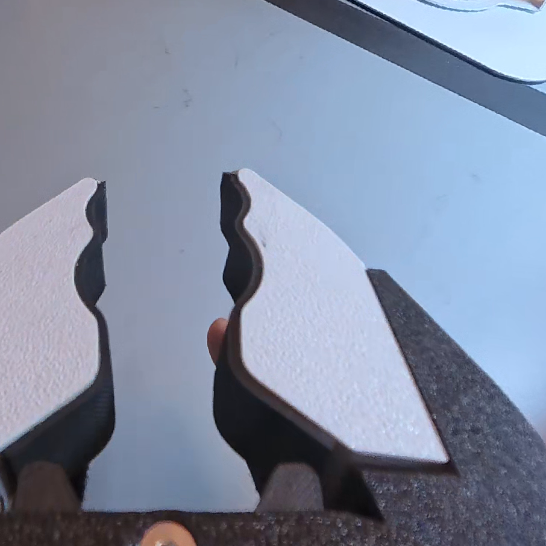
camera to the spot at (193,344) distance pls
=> Depth: 7.8 in.
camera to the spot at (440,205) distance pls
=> Depth: 10.8 in.
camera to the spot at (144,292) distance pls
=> Depth: 8.1 in.
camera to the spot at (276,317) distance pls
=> Depth: 3.4 in.
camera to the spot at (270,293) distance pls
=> Depth: 3.6 in.
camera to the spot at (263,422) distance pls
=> Depth: 2.9 in.
